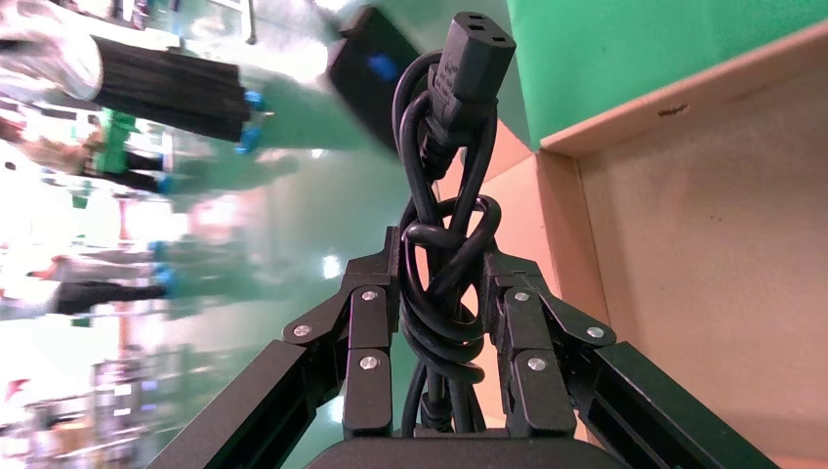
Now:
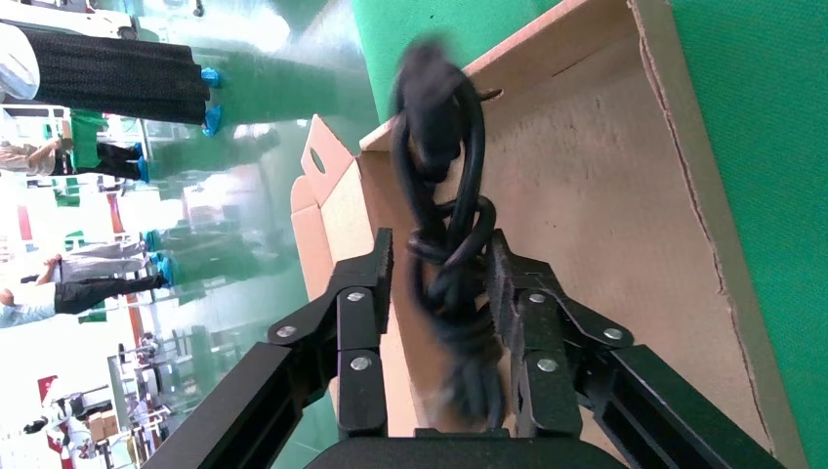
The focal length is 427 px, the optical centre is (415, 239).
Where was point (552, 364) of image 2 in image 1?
on the gripper
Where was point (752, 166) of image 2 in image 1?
out of view
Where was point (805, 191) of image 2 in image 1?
out of view
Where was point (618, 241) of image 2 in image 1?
out of view
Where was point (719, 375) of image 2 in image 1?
out of view
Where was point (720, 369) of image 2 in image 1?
out of view
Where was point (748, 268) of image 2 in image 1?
out of view
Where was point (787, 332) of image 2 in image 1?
out of view
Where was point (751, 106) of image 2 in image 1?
out of view
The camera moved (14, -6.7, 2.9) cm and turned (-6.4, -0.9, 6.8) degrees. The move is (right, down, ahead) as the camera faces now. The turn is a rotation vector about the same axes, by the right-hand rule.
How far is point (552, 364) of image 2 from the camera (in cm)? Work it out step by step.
In image 1: it moves with the camera, so can't triangulate
Estimated depth: about 9.6 cm
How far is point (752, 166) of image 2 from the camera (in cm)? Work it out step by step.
In image 1: out of view, so can't triangulate
Estimated depth: about 16.0 cm
